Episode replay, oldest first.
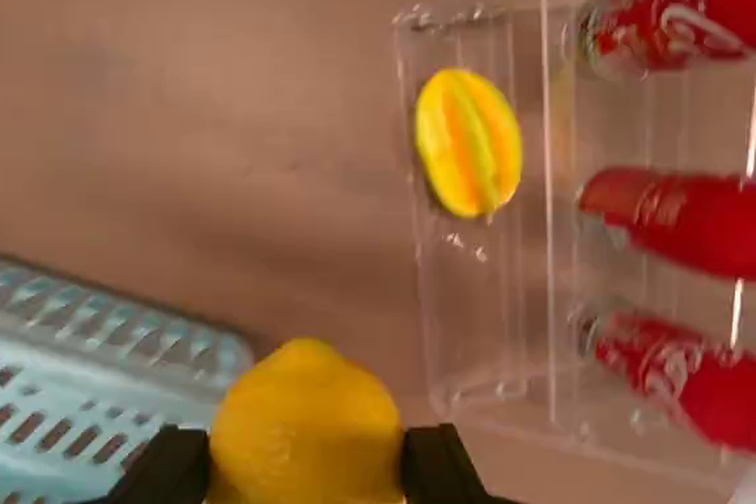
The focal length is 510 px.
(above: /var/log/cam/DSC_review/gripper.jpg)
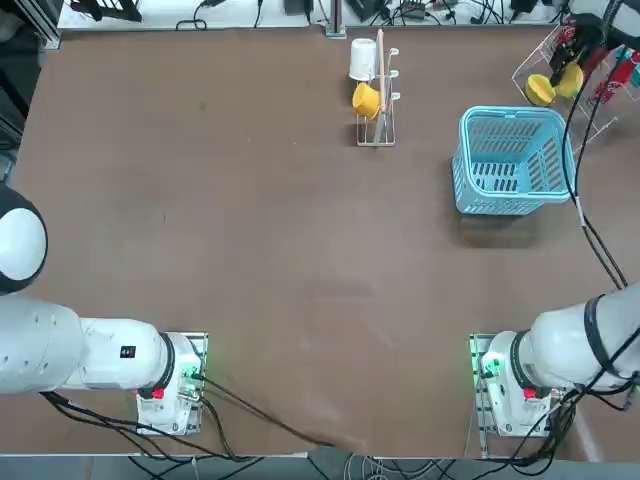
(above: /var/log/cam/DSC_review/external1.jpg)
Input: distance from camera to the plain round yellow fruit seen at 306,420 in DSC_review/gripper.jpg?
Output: Roughly 12.7 centimeters.
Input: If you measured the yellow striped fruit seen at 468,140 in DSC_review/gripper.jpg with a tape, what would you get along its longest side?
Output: Roughly 10.2 centimeters.
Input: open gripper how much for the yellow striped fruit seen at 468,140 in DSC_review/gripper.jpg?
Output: Roughly 7.0 centimeters.
